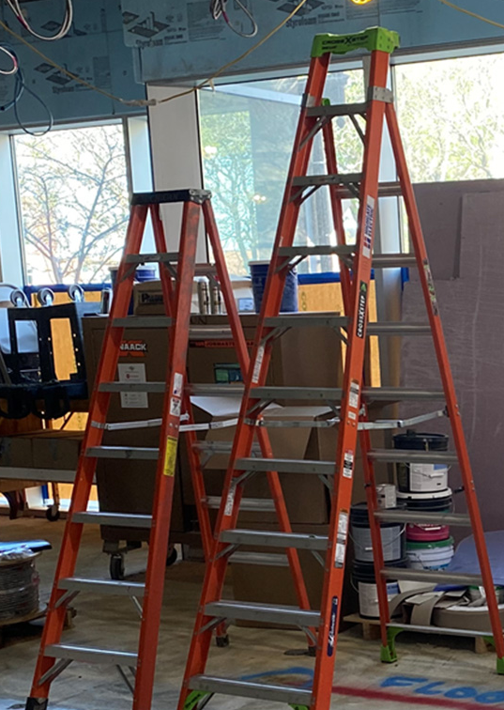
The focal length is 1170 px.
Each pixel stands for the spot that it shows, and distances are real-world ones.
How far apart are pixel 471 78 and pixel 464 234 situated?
1.67 metres

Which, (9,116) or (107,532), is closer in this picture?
(107,532)

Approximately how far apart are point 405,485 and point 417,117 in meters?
3.04

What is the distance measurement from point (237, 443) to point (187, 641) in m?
1.37

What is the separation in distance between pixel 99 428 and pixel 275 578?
47.7 inches

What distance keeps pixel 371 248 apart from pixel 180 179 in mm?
4360

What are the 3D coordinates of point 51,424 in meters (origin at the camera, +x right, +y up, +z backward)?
(-1.25, -0.44, -7.29)

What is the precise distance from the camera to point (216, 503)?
4525 millimetres

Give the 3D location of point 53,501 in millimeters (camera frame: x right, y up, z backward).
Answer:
(-1305, -963, -7679)

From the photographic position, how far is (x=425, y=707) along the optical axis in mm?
3867

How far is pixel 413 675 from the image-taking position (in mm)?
4218

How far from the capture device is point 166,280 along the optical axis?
14.4 ft

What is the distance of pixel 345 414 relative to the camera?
11.5 ft

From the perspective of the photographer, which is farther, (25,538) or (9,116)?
(9,116)

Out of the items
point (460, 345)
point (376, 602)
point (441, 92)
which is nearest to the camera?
point (376, 602)

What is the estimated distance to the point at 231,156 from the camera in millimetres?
7703

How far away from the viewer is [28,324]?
673 centimetres

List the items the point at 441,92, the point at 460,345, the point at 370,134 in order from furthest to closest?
the point at 441,92
the point at 460,345
the point at 370,134

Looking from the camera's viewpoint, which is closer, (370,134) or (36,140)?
(370,134)

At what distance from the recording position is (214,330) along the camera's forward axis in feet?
14.9

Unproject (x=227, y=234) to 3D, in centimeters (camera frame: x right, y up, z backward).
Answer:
(-16, 81, -782)

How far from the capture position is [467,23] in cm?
654

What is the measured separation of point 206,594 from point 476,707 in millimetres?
977
